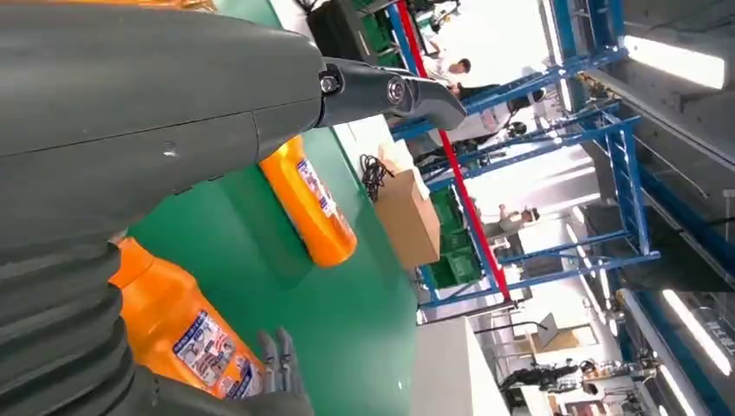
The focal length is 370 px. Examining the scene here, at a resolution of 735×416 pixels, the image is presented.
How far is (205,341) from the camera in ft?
1.045

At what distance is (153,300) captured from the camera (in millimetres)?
291

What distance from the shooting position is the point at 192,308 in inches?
12.55
